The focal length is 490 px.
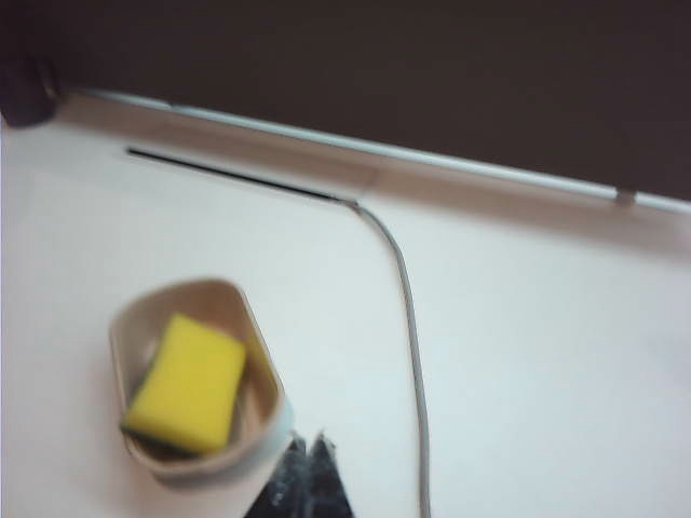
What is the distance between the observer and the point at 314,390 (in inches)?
16.94

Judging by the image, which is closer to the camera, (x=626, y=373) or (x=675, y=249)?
(x=626, y=373)

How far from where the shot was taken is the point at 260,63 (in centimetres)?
65.3

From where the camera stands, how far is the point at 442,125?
24.08 inches

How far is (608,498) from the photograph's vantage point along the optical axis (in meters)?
0.35

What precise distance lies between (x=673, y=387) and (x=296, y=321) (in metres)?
0.34

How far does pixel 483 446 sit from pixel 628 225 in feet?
1.16

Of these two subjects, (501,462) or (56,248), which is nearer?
(501,462)

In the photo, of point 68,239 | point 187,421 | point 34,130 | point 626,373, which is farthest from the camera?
point 34,130

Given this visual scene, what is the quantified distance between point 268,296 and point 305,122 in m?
0.30

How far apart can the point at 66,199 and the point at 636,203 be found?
0.75 m

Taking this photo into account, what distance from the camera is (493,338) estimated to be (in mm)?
467

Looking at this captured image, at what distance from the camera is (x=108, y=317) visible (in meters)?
0.51

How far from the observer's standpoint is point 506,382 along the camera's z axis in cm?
43.0

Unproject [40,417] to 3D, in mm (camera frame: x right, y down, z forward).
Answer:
(-267, 137, 422)

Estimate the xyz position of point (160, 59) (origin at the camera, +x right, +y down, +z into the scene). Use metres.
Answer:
(-0.281, -0.290, 0.724)

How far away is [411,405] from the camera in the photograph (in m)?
0.42

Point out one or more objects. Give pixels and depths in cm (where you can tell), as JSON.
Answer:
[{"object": "lunch box", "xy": [261, 380], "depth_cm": 41.5}, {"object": "cable", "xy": [410, 325]}, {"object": "sponge", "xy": [189, 382], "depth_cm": 36.6}]
